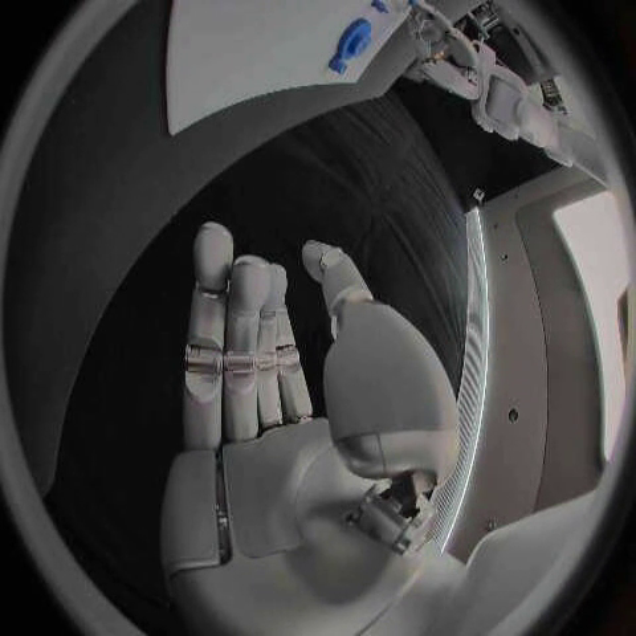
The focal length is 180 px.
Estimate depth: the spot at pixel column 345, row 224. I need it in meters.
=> about 0.812 meters
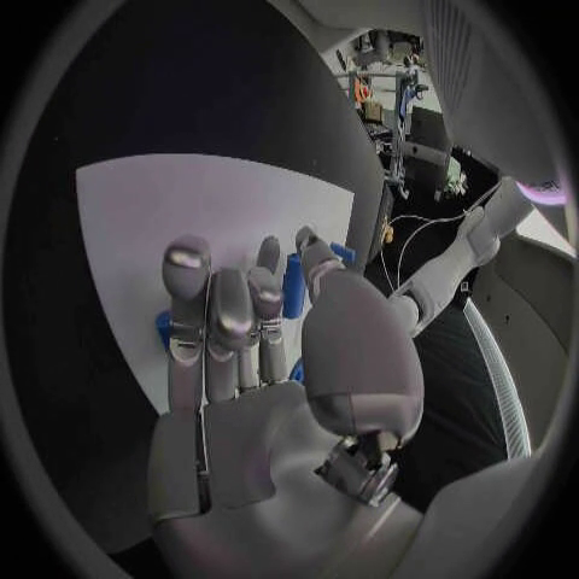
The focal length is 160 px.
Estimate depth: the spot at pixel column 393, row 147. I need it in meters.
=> about 0.837 meters
